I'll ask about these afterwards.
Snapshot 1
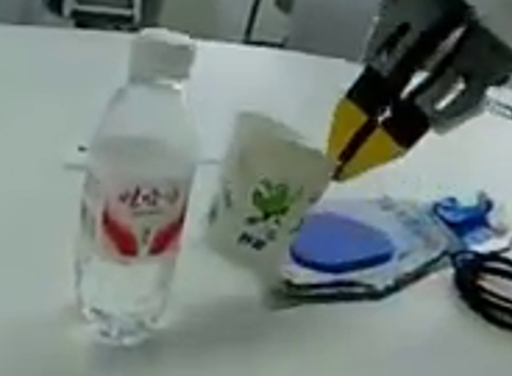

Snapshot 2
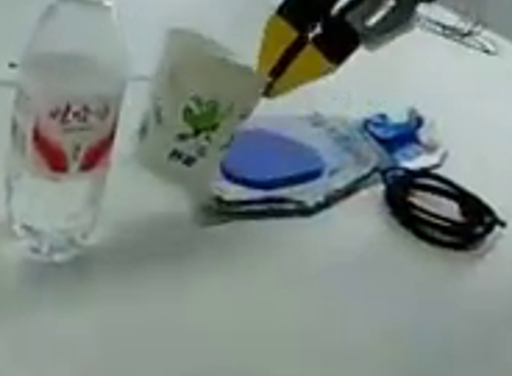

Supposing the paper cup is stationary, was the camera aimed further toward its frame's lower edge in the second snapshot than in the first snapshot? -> yes
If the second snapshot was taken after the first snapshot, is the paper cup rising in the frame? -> yes
